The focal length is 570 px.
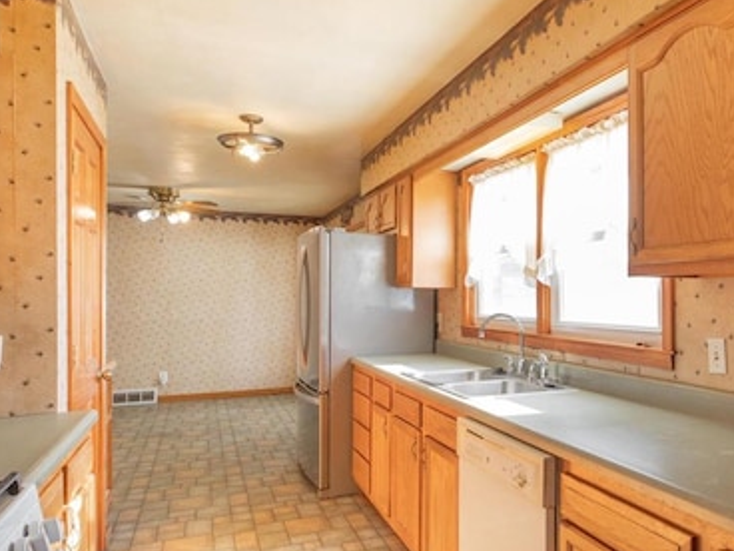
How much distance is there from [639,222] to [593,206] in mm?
848

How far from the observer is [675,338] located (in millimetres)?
1768

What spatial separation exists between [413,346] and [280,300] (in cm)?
395

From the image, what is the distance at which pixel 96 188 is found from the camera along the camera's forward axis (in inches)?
122

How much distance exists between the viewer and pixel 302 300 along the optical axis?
4.06 metres

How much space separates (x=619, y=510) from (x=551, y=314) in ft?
4.89

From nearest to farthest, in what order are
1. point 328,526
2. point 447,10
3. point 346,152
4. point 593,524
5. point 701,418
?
point 593,524
point 701,418
point 447,10
point 328,526
point 346,152

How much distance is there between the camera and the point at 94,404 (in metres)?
2.94

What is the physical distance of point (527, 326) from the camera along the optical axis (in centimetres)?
288

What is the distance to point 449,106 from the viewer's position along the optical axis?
296 centimetres

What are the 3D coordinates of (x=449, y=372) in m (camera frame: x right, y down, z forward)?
(0.45, 0.51, 2.96)

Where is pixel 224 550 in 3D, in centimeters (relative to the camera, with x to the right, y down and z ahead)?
(-68, 137, 298)

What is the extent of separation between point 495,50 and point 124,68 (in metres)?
1.80

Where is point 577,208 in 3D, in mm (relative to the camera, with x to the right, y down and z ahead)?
(952, -302, 2441)

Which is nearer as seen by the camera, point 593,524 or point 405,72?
point 593,524

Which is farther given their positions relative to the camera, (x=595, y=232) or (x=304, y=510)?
(x=304, y=510)

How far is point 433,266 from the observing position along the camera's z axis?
3.60 m

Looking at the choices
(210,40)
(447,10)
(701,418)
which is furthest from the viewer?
(210,40)

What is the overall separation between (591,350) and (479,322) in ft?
3.91

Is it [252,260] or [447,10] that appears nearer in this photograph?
[447,10]

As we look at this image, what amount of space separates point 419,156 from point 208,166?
2389 millimetres

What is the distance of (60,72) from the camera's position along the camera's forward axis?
2259 millimetres

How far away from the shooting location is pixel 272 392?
7514mm
